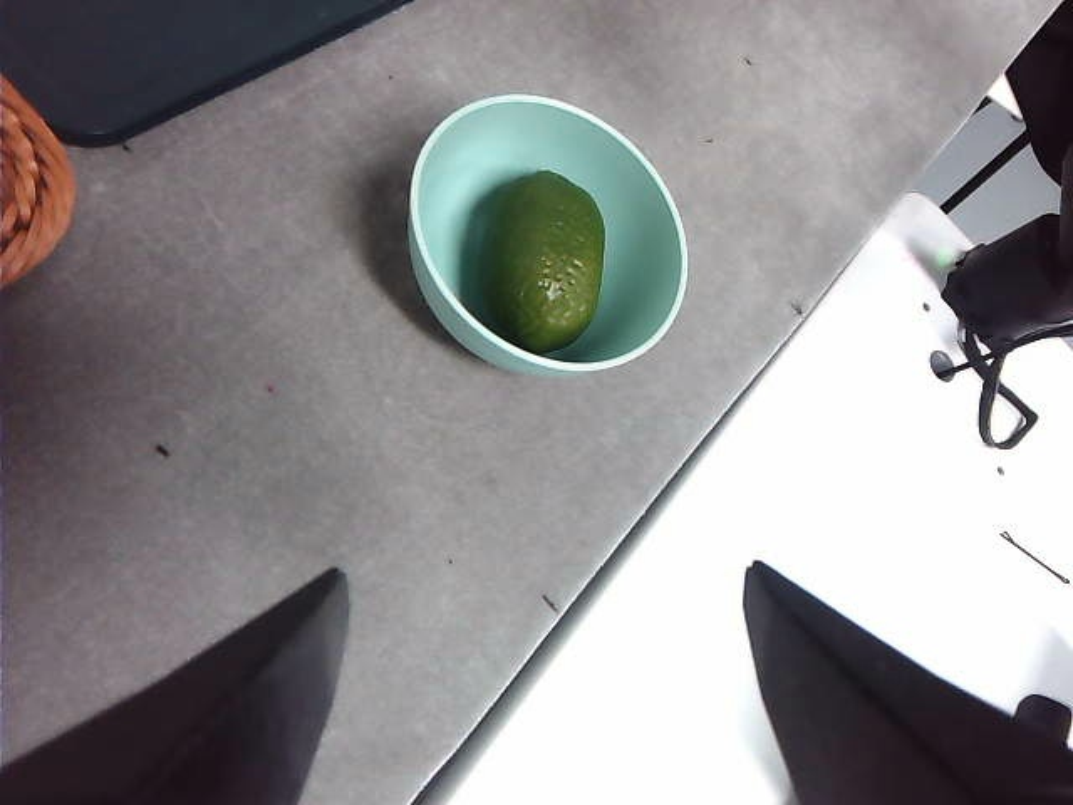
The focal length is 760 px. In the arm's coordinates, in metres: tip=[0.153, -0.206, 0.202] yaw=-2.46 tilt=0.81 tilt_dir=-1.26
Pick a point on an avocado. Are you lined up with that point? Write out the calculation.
Avocado: at (544, 259)
Going straight down, the gripper lands at: (373, 659)
Gap right in the picture ≈ 0.046 m
Gap up in the picture ≈ 0.148 m
Picture right, in the arm's axes = (cos(yaw), sin(yaw)) = (cos(-2.46), sin(-2.46)) = (-0.777, -0.630)
Picture up, in the arm's axes = (-sin(yaw), cos(yaw)) = (0.630, -0.777)
Move = gap right * picture right + gap up * picture up = 0.046 * (-0.777, -0.630) + 0.148 * (0.630, -0.777) = (0.057, -0.144) m
Target = tip + move = (0.153, -0.206) + (0.057, -0.144) = (0.210, -0.350) m
Distance to move = sqrt(0.057^2 + (-0.144)^2) = 0.155 m
Lined up (within 0.02 m)? 0.155 >= 0.02, so no
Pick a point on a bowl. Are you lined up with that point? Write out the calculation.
Bowl: at (440, 202)
Going straight down, the gripper lands at: (373, 659)
Gap right in the picture ≈ 0.008 m
Gap up in the picture ≈ 0.184 m
Picture right, in the arm's axes = (cos(yaw), sin(yaw)) = (cos(-2.46), sin(-2.46)) = (-0.777, -0.630)
Picture up, in the arm's axes = (-sin(yaw), cos(yaw)) = (0.630, -0.777)
Move = gap right * picture right + gap up * picture up = 0.008 * (-0.777, -0.630) + 0.184 * (0.630, -0.777) = (0.110, -0.148) m
Target = tip + move = (0.153, -0.206) + (0.110, -0.148) = (0.263, -0.354) m
Distance to move = sqrt(0.110^2 + (-0.148)^2) = 0.184 m
Lined up (within 0.02 m)? 0.184 >= 0.02, so no
